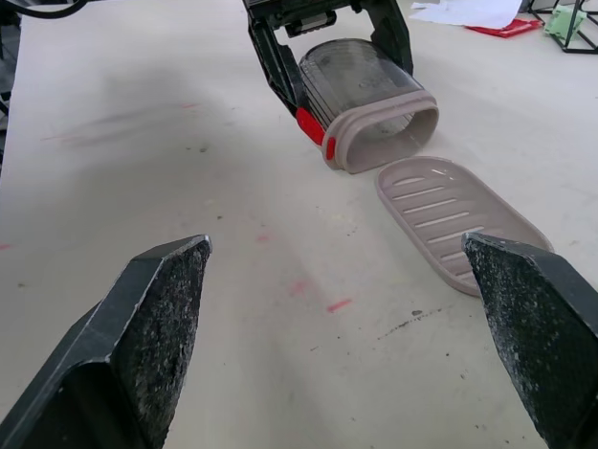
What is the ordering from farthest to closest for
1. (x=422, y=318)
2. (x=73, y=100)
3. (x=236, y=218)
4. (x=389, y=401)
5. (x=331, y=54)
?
(x=73, y=100) > (x=331, y=54) > (x=236, y=218) > (x=422, y=318) > (x=389, y=401)

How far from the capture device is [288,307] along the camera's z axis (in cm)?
15.4

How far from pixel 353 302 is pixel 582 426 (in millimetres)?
98

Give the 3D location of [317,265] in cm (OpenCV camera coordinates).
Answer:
(0.8, 1.9, 17.2)

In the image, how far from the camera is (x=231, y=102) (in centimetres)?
31.3

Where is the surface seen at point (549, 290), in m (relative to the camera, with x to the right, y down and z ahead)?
(0.047, 0.012, 0.068)

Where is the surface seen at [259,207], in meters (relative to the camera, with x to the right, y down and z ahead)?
(-0.022, -0.010, 0.208)

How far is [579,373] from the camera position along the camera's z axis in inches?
2.39

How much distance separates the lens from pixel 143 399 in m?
0.06

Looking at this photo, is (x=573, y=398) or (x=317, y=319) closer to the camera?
(x=573, y=398)

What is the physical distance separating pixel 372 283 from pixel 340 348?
0.119 feet

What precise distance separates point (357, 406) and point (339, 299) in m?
0.04

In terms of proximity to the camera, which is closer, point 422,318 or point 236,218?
point 422,318

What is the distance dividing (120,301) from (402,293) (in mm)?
121

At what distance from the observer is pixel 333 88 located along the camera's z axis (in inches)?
8.98

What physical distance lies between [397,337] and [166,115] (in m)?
0.25

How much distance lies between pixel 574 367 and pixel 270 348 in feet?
0.32

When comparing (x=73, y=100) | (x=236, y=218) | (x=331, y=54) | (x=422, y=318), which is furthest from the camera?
(x=73, y=100)

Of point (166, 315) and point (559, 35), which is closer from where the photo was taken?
point (166, 315)

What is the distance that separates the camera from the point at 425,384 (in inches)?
4.99

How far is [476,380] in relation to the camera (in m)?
0.13

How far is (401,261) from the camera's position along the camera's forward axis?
17.3cm

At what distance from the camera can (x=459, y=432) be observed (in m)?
0.11
